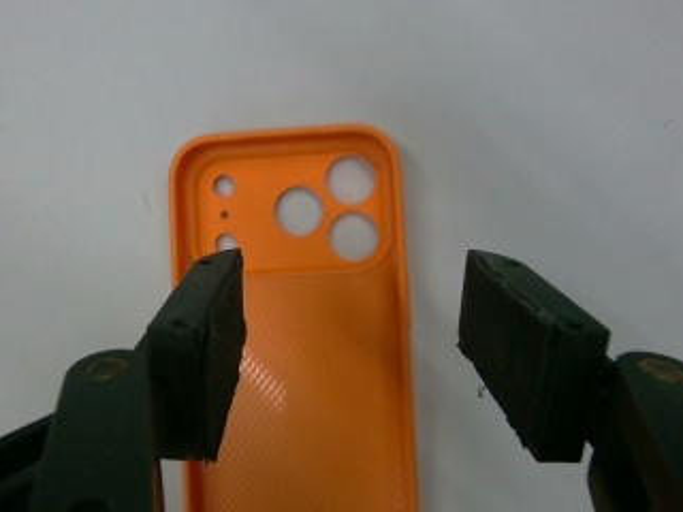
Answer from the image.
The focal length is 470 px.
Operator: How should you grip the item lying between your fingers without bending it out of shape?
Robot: Close gently on its side edges and use only light force, since it may flex if squeezed.
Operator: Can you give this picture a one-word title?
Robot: Case
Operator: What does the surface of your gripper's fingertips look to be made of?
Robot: They look like they're made of a dark, matte plastic or rubber.
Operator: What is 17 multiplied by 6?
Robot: 17 multiplied by 6 is 102.
Operator: how far between the spot at pixel (526,163) and the case at (321,363)
(in cm) Leave out the unit.
Robot: 9.6
